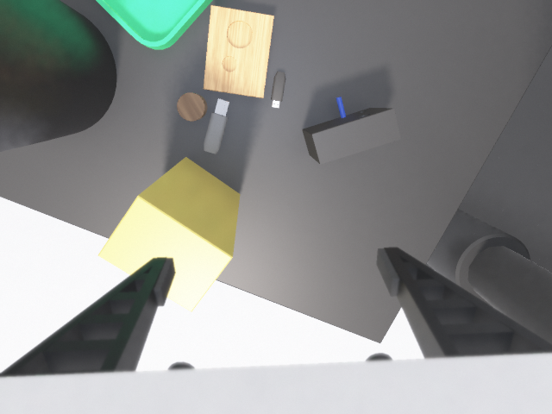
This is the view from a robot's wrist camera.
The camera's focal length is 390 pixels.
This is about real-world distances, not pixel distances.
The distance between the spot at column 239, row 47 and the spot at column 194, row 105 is 7.0 cm.
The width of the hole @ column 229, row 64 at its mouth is 1.4 cm.
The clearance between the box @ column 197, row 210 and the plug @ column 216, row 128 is 1.8 cm.
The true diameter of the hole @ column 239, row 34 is 2.5 cm.
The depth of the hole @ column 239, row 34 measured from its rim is 0.4 cm.
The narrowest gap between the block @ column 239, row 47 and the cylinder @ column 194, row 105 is 0.8 cm.
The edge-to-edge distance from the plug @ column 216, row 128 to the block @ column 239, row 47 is 0.7 cm.
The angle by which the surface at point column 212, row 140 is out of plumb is 90 deg.
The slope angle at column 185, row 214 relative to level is 90 deg.
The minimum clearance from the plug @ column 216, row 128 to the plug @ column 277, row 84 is 4.3 cm.
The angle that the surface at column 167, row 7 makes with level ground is 0 deg.
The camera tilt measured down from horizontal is 75 deg.
